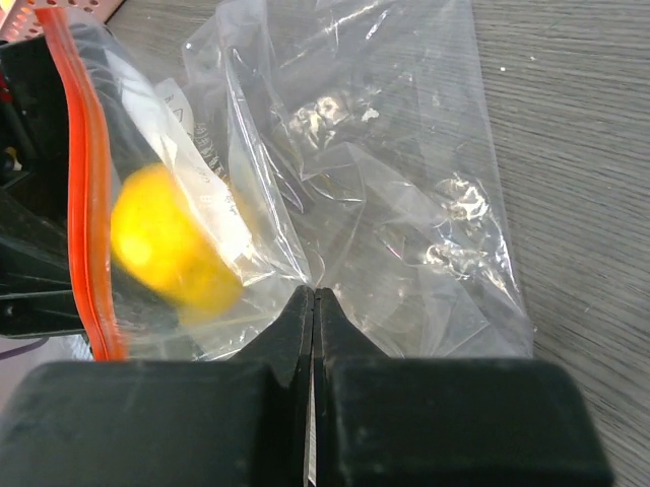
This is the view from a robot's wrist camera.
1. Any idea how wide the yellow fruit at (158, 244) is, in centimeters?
Something like 3.3 cm.
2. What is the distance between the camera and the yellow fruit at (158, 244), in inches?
About 6.6 in from the camera.
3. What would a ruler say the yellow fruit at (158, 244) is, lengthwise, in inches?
I'd guess 2.6 in.
